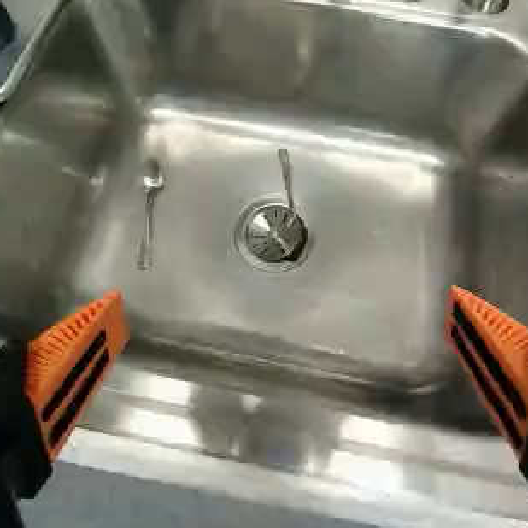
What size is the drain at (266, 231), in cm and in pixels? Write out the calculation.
True size ≈ 10.9 cm
Endpoints: (245, 210), (298, 263)
Size in pixels = √((298 − 245)² + (263 − 210)²) = 75 px
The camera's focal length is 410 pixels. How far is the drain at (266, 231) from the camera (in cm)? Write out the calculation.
Distance = focal length × true size ÷ size in pixels = 410 × 10.9 ÷ 75 = 59.6 cm
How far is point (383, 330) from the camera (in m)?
0.527
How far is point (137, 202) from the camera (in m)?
0.579
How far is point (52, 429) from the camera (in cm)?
12.7
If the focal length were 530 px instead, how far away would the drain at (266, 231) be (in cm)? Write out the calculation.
Distance = focal length × true size ÷ size in pixels = 530 × 10.9 ÷ 75 = 77.0 cm
